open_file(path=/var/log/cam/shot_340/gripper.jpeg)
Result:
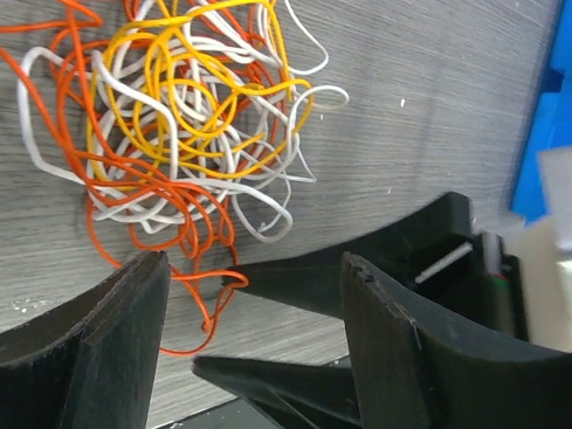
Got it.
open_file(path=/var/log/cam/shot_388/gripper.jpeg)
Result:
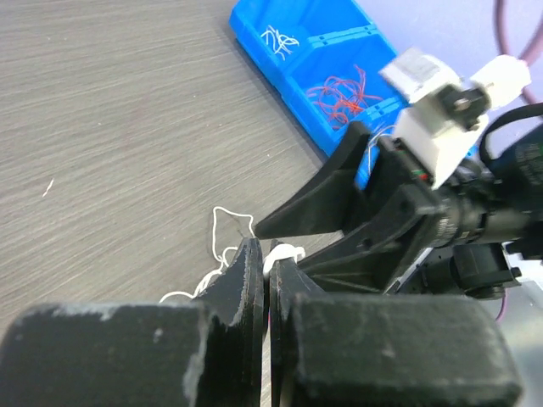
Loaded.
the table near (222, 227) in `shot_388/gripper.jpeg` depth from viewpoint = 46 centimeters
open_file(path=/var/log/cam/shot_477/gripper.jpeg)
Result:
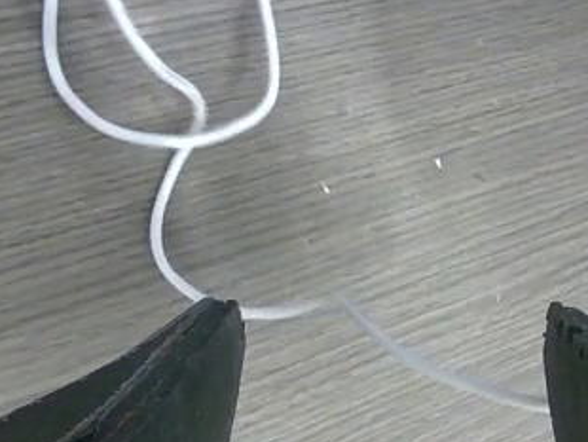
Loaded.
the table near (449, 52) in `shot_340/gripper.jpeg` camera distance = 34 centimeters
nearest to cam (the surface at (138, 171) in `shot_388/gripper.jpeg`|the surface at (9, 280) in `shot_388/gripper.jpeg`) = the surface at (9, 280) in `shot_388/gripper.jpeg`
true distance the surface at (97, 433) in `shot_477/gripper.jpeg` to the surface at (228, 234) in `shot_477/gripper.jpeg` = 11 centimeters
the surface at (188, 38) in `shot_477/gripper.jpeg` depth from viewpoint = 18 centimeters
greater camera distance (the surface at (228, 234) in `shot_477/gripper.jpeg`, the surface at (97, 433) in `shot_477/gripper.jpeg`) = the surface at (228, 234) in `shot_477/gripper.jpeg`
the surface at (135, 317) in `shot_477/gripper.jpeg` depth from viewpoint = 19 centimeters
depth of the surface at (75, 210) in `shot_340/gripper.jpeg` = 18 centimeters
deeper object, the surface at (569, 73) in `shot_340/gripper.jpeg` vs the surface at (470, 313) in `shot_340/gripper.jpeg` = the surface at (569, 73) in `shot_340/gripper.jpeg`
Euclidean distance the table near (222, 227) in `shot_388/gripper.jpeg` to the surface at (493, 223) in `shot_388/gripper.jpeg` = 32 centimeters
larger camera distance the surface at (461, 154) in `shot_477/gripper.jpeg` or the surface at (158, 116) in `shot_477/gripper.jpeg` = the surface at (461, 154) in `shot_477/gripper.jpeg`
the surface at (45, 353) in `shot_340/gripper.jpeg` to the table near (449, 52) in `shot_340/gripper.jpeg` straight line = 34 centimeters
